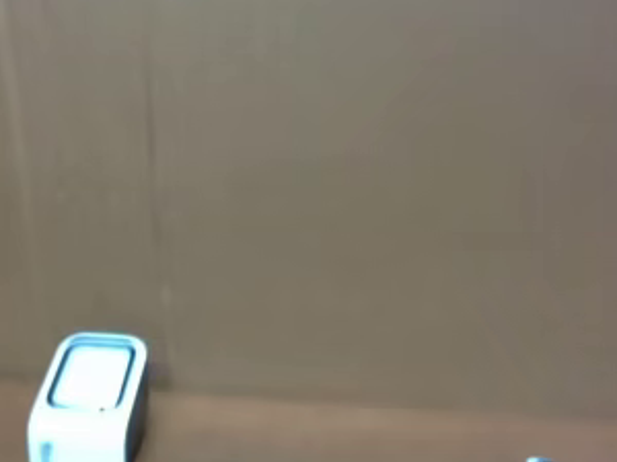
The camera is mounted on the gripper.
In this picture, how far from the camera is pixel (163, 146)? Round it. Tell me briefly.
From where the picture was taken, pixel (163, 146) is about 63 cm away.
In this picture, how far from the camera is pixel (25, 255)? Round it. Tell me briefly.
From where the picture was taken, pixel (25, 255) is about 67 cm away.
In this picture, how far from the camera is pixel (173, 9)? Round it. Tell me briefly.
From where the picture was taken, pixel (173, 9) is about 59 cm away.
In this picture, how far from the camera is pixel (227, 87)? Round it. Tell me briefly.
From where the picture was taken, pixel (227, 87) is about 61 cm away.
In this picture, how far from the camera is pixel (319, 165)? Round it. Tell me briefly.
From where the picture was taken, pixel (319, 165) is about 63 cm away.
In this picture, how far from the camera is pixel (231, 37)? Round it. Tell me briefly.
From where the picture was taken, pixel (231, 37) is about 59 cm away.
